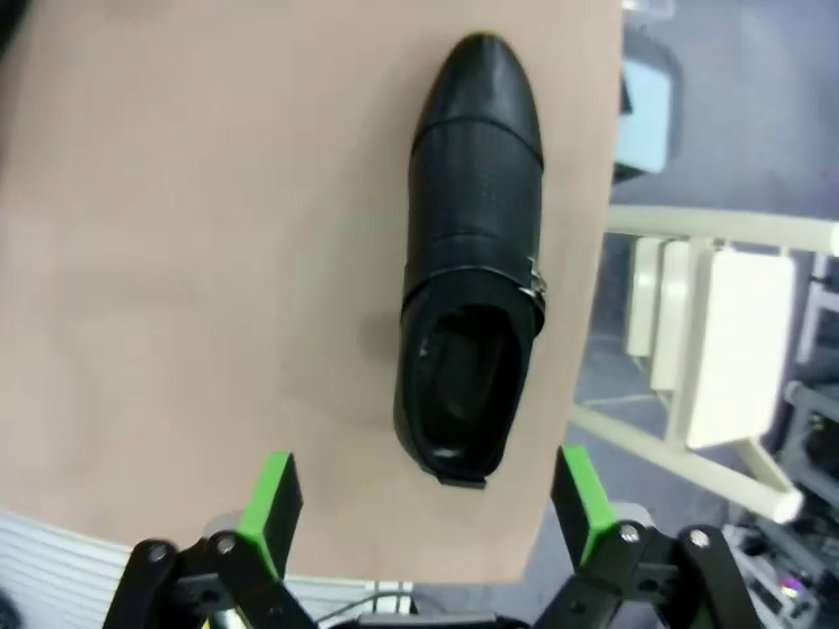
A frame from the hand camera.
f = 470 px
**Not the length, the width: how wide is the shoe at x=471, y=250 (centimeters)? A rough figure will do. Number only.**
7

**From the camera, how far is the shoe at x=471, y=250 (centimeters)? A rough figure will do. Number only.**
23

